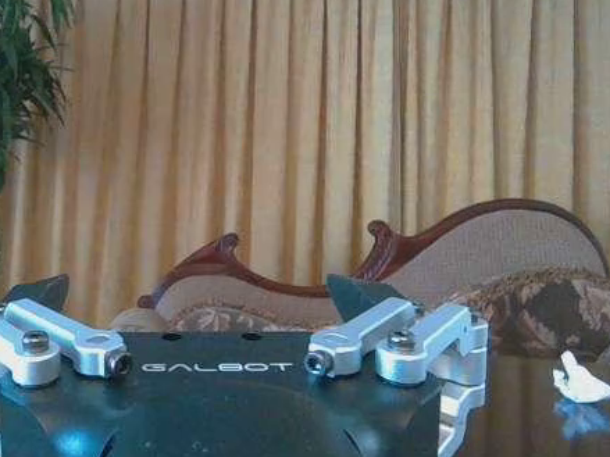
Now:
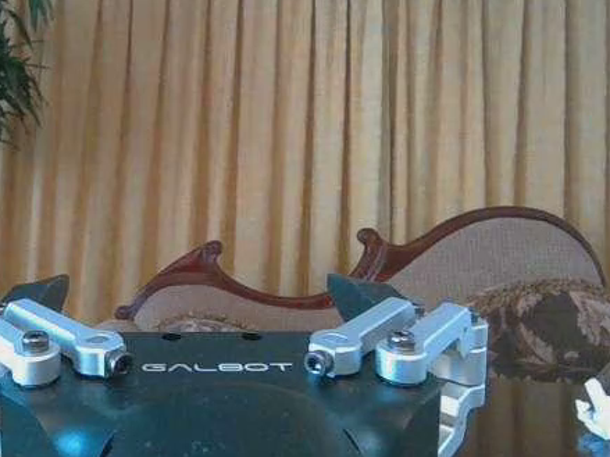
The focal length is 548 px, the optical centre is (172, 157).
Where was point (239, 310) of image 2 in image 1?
[255, 299]
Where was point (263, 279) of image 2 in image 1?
[278, 269]
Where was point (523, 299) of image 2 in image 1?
[526, 287]
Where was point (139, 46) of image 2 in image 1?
[156, 46]
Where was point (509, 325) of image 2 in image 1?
[513, 312]
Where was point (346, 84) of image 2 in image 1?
[358, 80]
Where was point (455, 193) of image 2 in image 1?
[464, 185]
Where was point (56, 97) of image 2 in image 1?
[77, 97]
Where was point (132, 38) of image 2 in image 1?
[150, 38]
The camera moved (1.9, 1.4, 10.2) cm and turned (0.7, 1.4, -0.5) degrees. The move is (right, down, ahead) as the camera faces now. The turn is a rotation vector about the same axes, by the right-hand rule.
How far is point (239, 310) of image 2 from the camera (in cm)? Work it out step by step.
In image 1: (255, 299)
Lens distortion: small
Without the rotation = (255, 299) rotated by (-0.7, -1.4, 0.5) degrees = (240, 306)
Parallax in y = 306 - 310 = -4 px, too small to triangulate
Estimated depth: about 190.7 cm
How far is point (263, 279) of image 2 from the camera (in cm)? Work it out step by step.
In image 1: (278, 269)
Lens distortion: small
Without the rotation = (278, 269) rotated by (-0.7, -1.4, 0.5) degrees = (263, 276)
Parallax in y = 276 - 279 = -3 px, too small to triangulate
Estimated depth: about 247.1 cm
